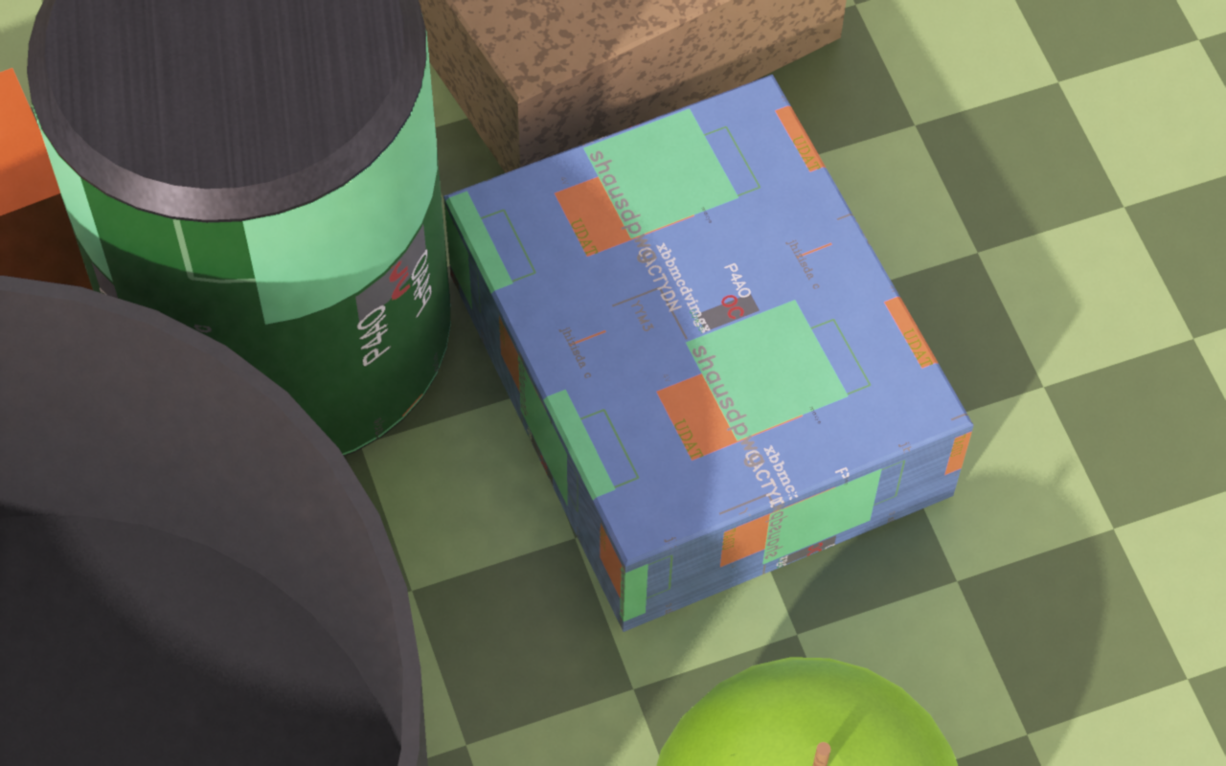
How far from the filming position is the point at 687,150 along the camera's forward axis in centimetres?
56.4

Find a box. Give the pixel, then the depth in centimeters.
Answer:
(703,349), 54.1 centimeters

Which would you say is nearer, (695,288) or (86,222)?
(86,222)

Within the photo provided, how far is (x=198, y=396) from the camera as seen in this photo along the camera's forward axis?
48.9 centimetres

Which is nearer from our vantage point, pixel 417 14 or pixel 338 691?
pixel 417 14

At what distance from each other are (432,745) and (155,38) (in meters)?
0.15

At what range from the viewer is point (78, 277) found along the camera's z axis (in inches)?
22.36

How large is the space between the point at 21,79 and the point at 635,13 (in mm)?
148

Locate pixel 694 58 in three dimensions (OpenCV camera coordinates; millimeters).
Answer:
(18, -73, 590)

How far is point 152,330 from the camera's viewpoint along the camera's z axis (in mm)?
475

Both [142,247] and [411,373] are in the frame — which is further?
[411,373]

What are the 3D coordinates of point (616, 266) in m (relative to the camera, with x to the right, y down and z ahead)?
(0.001, -0.024, 0.550)

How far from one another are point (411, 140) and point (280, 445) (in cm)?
6.2

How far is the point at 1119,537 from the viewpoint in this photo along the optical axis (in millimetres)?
561

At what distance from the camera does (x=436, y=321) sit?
556 mm

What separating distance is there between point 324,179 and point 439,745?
0.13 meters

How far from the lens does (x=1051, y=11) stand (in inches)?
24.60

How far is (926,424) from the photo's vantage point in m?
0.53
